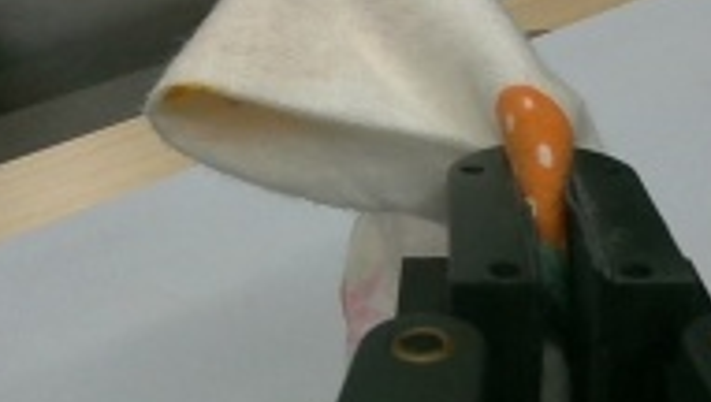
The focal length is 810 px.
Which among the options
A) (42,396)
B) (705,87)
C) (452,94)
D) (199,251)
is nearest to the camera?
(452,94)

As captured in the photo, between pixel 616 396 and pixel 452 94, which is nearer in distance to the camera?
pixel 616 396

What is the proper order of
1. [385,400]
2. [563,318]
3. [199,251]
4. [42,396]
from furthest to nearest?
[199,251], [42,396], [563,318], [385,400]

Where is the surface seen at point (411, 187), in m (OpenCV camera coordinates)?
(0.010, -0.002, 0.139)

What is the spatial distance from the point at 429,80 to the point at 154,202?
29.7cm

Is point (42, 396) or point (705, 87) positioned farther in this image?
point (705, 87)

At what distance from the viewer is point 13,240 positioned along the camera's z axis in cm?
40.3

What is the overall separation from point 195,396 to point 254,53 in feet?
0.68

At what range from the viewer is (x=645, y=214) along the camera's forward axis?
8.7 centimetres

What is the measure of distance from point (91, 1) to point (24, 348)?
2.09 m

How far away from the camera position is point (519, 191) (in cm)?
9.6

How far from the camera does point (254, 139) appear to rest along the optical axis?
0.466 ft

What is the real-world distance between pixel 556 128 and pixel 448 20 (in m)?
0.03

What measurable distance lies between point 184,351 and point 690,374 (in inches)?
11.24

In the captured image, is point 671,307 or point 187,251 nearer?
point 671,307

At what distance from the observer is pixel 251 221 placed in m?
0.39

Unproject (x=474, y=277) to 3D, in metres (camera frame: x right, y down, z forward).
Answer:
(0.012, 0.007, 0.078)

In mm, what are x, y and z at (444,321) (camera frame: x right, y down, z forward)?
(8, 11, 75)

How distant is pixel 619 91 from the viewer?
1.439 ft

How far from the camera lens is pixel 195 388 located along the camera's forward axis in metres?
0.32

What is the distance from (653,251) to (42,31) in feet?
7.46

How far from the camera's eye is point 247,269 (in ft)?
1.20

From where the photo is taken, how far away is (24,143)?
1753 mm
